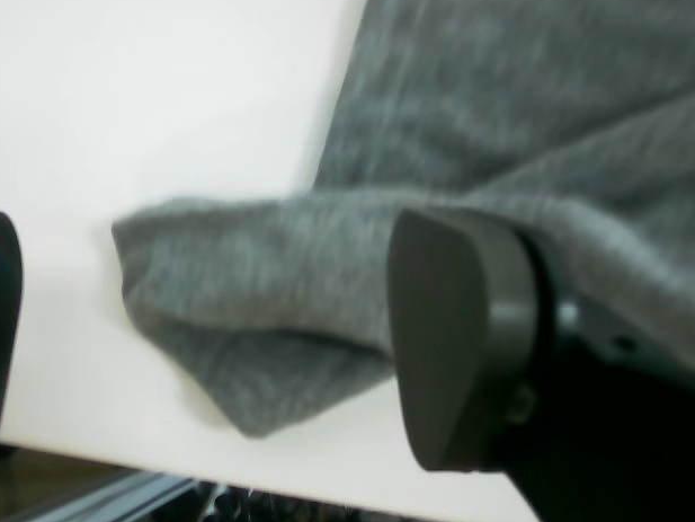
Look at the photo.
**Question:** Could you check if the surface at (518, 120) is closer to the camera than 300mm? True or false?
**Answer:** true

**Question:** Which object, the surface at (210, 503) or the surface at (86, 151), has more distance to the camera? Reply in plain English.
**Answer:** The surface at (210, 503) is farther.

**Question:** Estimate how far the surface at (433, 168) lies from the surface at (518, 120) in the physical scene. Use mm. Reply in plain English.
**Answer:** 29mm or so.

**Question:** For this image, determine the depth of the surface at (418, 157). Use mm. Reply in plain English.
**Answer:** 220mm from the camera.

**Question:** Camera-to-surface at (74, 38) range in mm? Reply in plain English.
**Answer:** That's 264mm.

